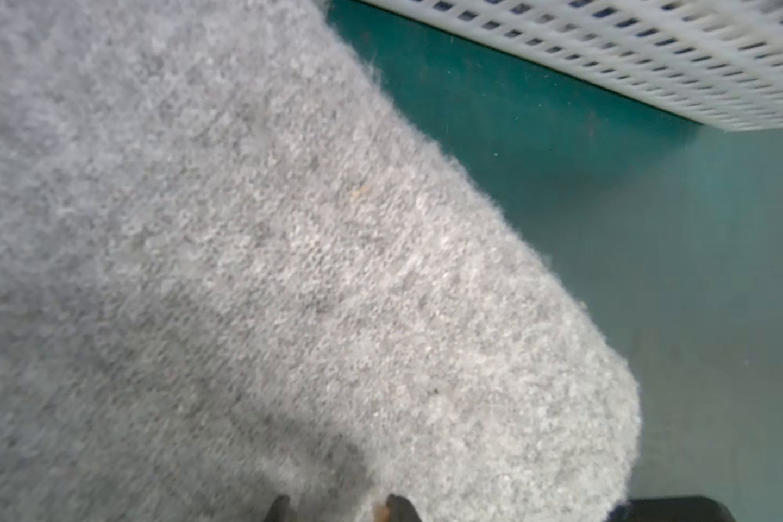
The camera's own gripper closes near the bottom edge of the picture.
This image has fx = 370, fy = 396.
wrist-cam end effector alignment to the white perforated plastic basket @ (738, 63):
14.5cm right; 10.5cm up.
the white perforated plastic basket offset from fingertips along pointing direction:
9.6cm.
